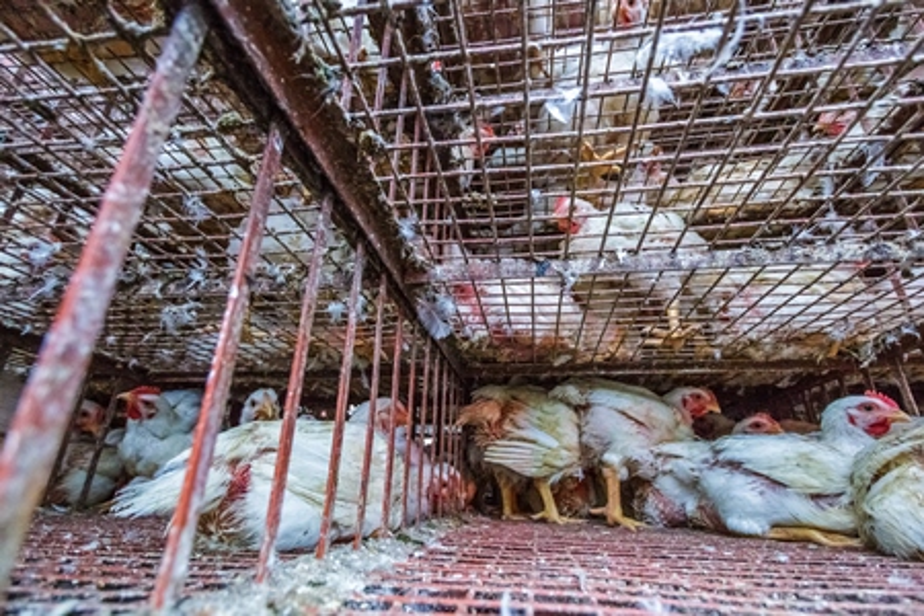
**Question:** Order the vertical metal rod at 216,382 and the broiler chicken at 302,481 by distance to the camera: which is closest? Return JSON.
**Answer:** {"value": "vertical metal rod"}

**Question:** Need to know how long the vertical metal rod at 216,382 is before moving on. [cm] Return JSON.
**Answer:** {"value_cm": 29.6}

